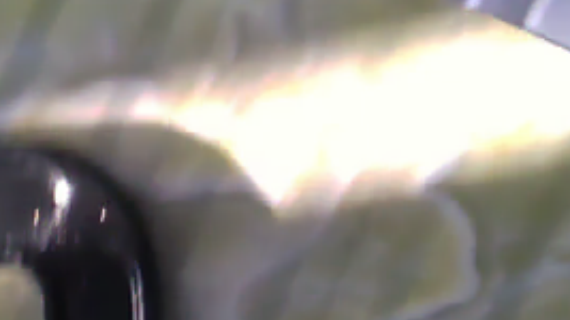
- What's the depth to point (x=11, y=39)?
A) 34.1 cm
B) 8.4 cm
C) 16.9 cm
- A)
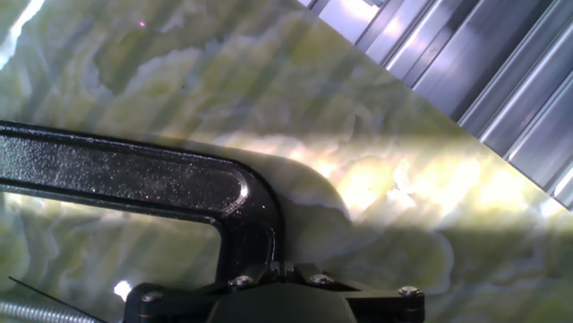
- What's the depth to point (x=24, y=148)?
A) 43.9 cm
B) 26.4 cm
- B)
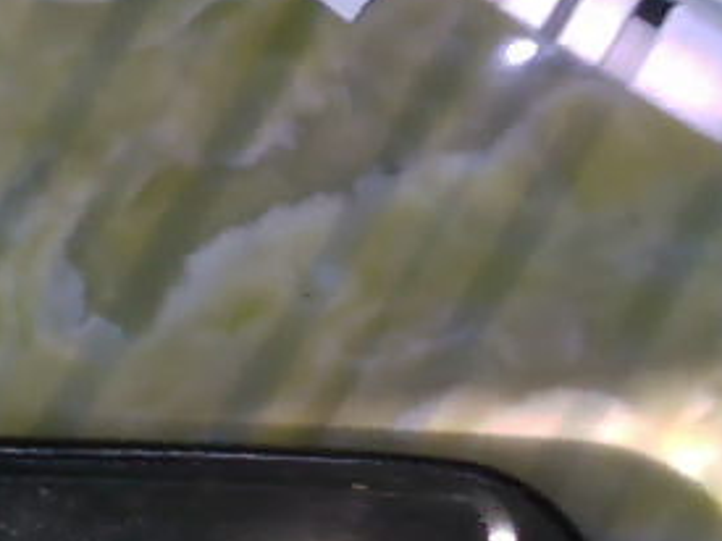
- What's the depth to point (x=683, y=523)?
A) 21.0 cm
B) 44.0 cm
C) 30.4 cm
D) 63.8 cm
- C)
